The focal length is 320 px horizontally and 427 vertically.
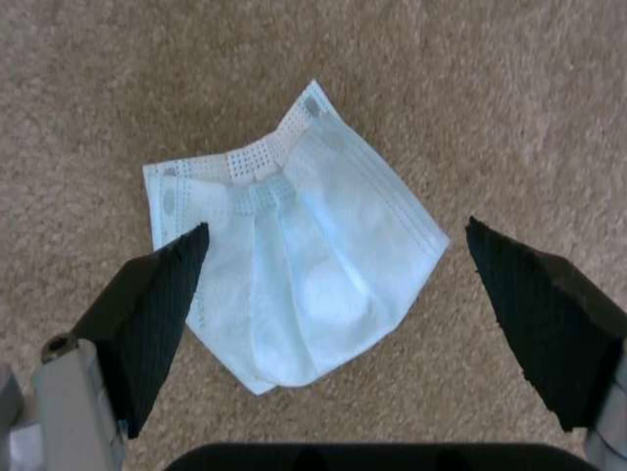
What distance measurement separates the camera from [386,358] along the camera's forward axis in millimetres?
157

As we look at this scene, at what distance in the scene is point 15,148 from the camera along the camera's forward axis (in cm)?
12.3

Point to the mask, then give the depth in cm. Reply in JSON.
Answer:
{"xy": [294, 261], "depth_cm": 13.9}

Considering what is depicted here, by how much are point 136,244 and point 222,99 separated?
0.194ft

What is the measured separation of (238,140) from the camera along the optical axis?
14.0 cm

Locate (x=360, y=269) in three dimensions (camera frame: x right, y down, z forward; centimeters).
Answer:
(2.0, 1.1, 13.8)

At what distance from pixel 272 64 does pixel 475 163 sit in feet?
0.356

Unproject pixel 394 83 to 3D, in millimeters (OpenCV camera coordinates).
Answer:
(39, -55, 154)

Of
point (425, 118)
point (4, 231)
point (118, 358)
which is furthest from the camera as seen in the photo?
point (425, 118)

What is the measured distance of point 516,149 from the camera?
0.555 ft

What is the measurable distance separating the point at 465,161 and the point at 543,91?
2.20 inches

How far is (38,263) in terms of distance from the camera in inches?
4.94

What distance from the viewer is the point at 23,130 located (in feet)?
0.405

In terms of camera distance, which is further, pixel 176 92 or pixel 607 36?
pixel 607 36

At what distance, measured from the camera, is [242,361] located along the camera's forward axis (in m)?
0.140

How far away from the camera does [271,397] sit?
0.146 m

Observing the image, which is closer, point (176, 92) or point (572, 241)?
point (176, 92)

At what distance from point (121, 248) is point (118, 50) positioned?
6.1 cm
